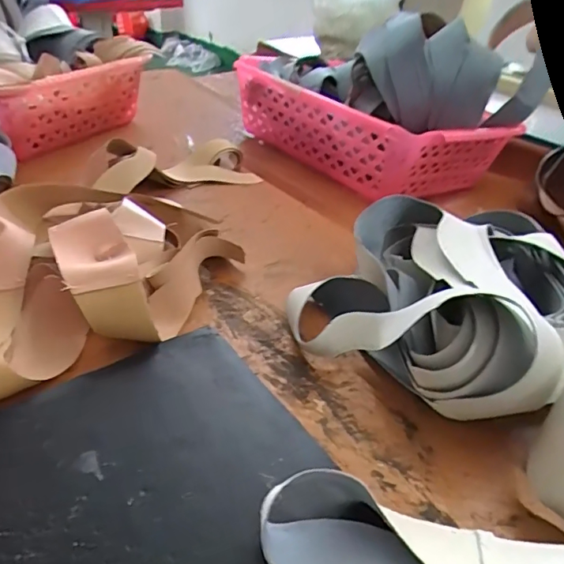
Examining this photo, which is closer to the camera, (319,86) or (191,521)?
(191,521)

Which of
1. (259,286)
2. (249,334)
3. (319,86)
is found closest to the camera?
(249,334)

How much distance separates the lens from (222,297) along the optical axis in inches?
20.48

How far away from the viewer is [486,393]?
358 millimetres

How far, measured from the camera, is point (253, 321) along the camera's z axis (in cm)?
49.1

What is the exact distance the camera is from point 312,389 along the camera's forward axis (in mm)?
429

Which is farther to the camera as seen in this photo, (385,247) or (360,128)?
(360,128)

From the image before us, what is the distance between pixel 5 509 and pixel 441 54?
0.646 metres

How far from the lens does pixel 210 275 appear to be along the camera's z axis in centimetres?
54.6

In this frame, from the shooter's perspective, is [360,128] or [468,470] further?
[360,128]

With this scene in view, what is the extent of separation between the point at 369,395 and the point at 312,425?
62mm

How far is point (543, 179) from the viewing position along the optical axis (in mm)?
737

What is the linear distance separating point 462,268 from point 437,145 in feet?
0.866

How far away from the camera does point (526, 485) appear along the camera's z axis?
1.197ft

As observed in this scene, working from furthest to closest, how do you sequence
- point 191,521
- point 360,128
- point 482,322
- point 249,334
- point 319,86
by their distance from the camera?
1. point 319,86
2. point 360,128
3. point 249,334
4. point 482,322
5. point 191,521

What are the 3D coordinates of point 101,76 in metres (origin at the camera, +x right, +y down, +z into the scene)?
(-0.264, -0.301, 0.727)

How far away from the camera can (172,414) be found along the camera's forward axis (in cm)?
37.0

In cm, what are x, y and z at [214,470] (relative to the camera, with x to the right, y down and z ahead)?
(-4.6, 12.9, 34.2)

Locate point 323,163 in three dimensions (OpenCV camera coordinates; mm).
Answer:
(60, -171, 717)

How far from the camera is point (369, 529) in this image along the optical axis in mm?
313

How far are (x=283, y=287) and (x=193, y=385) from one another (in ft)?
0.574

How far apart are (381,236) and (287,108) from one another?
0.961 feet

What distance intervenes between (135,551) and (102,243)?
0.273 meters
